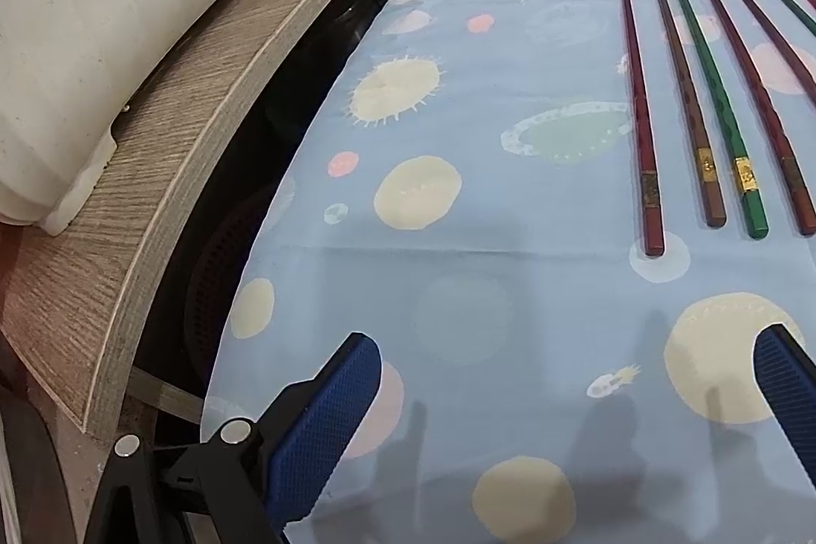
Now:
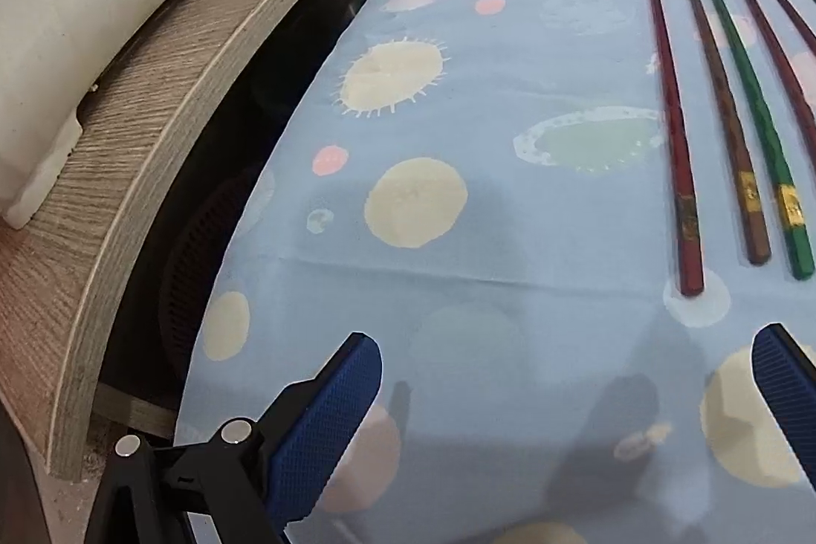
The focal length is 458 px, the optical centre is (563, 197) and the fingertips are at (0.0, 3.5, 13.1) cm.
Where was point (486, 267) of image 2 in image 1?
[478, 241]
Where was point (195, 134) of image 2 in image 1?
[225, 141]
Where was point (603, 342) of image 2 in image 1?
[576, 299]
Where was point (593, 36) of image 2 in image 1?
[573, 45]
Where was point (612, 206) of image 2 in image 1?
[585, 185]
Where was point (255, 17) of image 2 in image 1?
[272, 42]
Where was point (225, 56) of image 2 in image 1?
[248, 76]
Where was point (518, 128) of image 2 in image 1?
[504, 126]
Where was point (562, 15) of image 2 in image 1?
[544, 28]
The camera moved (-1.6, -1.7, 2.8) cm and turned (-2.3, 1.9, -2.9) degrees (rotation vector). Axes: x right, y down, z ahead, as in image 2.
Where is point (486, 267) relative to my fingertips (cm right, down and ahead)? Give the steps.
Same point in image 1: (478, 241)
Lens distortion: small
Without the rotation = (478, 241) rotated by (2.3, -1.9, 2.9) degrees = (461, 218)
Disparity in y = 218 - 267 = -49 px
Pixels from centre = 218 - 197 = 21 px
Depth = (focal length × move down - pixels from centre × move ahead) / disparity = (458 × (-1.7) - 21 × 2.8) / (-49) = (-778.6 - 58.8) / (-49) = -837.4 / (-49) = 17.1 cm
Right of the camera = (x - centre x) × depth / focal length = (486 - 563) × 17.1 / 458 = -2.9 cm
Down from the camera = (y - centre y) × depth / focal length = (267 - 197) × 17.1 / 458 = 2.6 cm
From the fingertips = (right, down, depth) - fingertips = (-2.9, 2.6, 17.1) - (0.0, 3.5, 13.1) = (-2.9, -0.9, 4.0) cm
Between the fingers? no
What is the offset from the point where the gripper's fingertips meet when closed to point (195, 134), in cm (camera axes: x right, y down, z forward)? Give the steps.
Same point in image 1: (225, 141)
Lens distortion: too large to triangulate
Depth ≈ 15.8 cm
Right of the camera ≈ -16.9 cm
Down from the camera ≈ -2.9 cm
From the fingertips = (right, down, depth) - fingertips = (-16.9, -2.9, 15.8) - (0.0, 3.5, 13.1) = (-16.9, -6.4, 2.7) cm
Between the fingers? no
